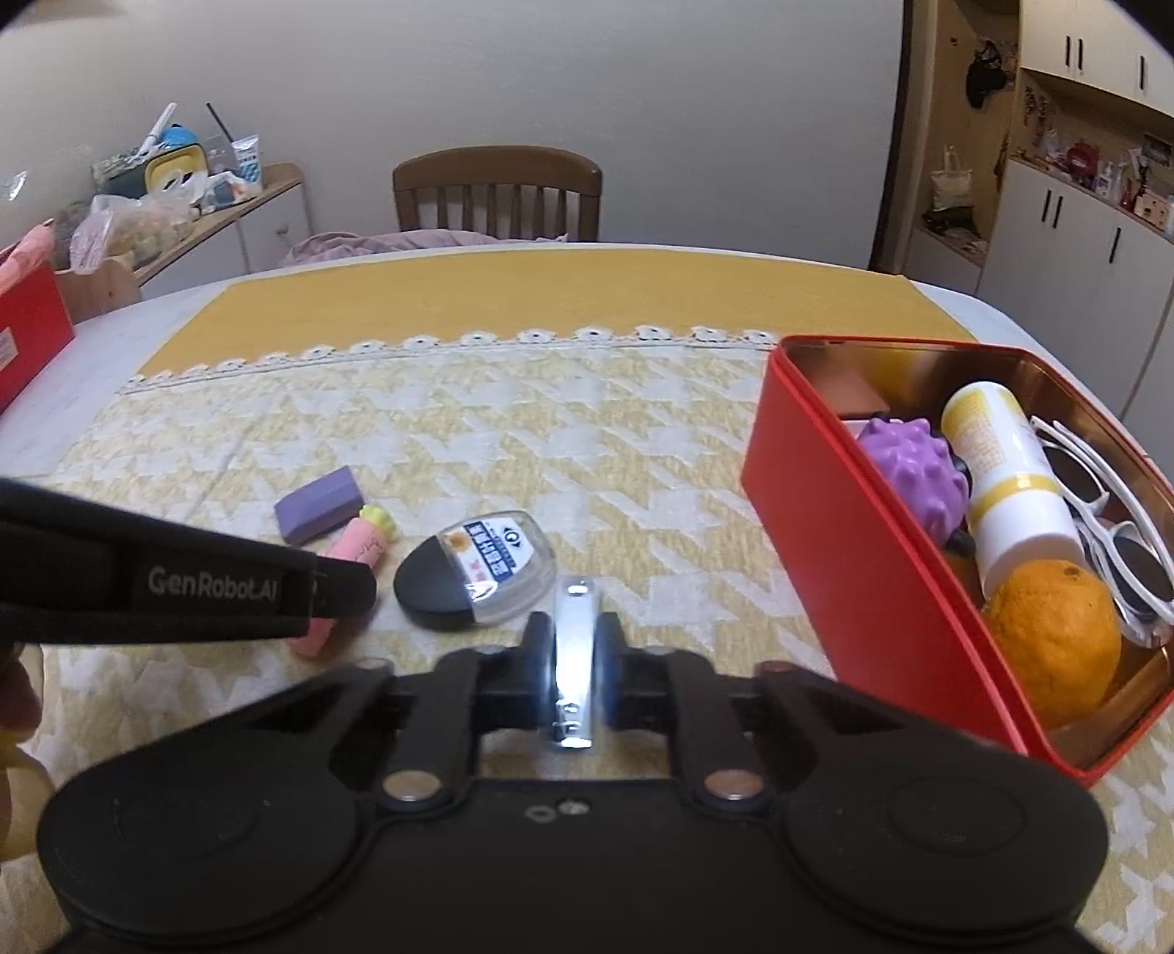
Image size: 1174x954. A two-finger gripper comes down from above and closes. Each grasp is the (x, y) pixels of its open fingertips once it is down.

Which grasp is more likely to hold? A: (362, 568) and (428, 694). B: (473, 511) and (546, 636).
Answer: B

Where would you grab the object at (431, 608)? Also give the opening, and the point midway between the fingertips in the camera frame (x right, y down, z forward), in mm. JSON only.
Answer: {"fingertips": [[406, 528], [566, 639]], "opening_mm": 77, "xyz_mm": [-34, 26, 183]}

